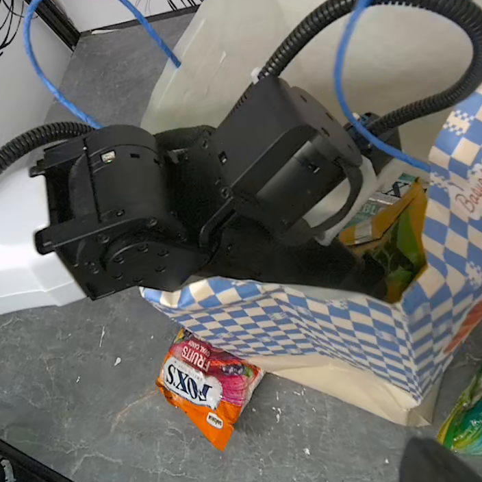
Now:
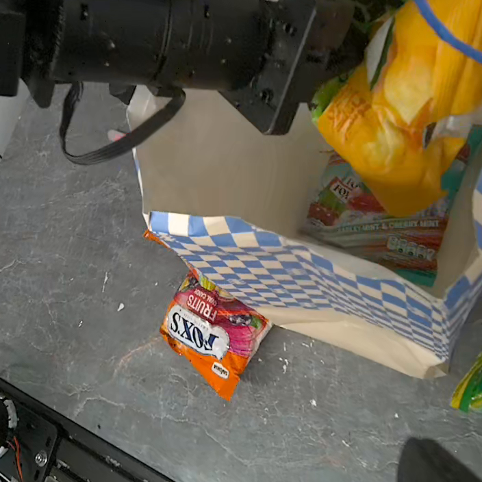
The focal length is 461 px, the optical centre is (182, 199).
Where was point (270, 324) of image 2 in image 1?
[261, 372]
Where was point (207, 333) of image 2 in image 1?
[201, 383]
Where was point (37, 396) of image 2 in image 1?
[34, 455]
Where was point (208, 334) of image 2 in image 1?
[202, 384]
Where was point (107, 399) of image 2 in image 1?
[105, 455]
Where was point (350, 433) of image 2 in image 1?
[343, 481]
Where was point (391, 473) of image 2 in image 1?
out of view
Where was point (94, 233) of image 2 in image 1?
hidden
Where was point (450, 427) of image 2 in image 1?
hidden
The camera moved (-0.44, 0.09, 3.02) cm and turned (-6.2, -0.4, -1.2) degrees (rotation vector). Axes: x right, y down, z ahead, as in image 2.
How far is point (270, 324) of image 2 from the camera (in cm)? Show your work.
Same point in image 1: (261, 372)
Lens distortion: small, but non-square pixels can throw off triangulation
Depth by eye ≈ 45.3 cm
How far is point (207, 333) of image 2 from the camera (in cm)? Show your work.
Same point in image 1: (201, 383)
Lens distortion: small, but non-square pixels can throw off triangulation
Depth by eye ≈ 45.4 cm
